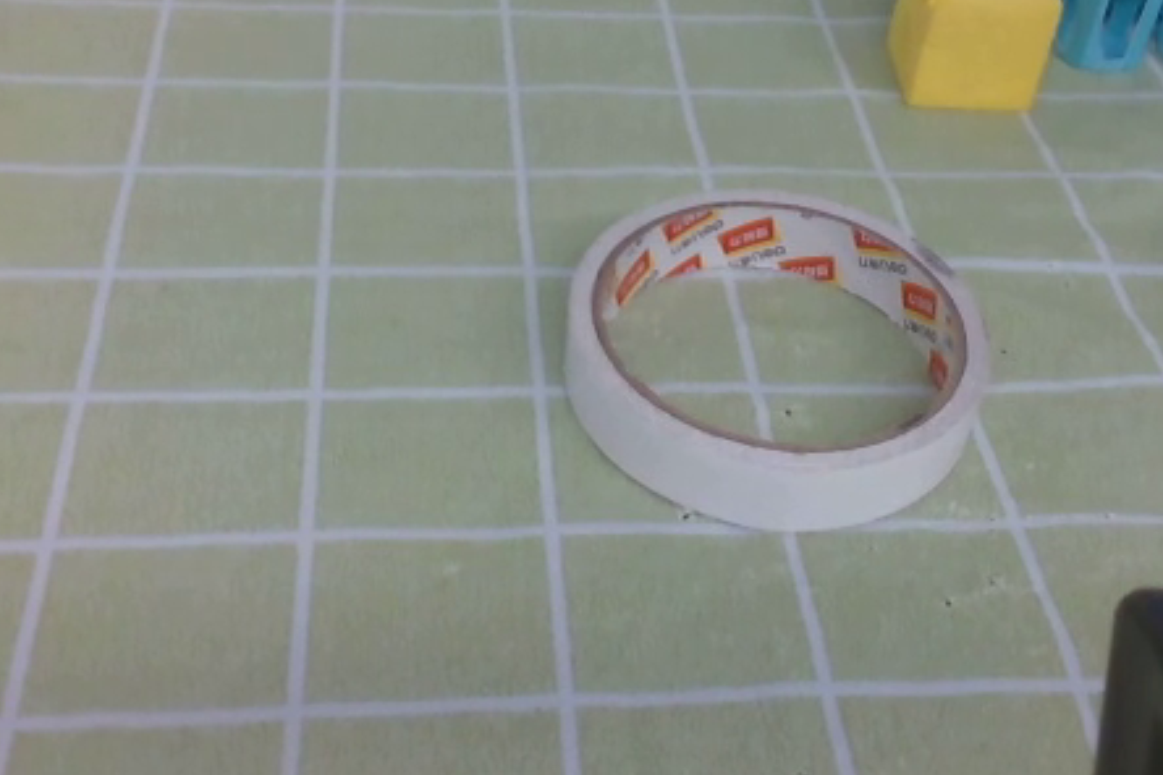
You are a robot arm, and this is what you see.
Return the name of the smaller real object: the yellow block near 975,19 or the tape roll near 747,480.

The yellow block

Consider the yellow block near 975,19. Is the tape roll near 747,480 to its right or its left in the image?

Left

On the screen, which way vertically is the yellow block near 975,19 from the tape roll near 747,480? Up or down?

Up

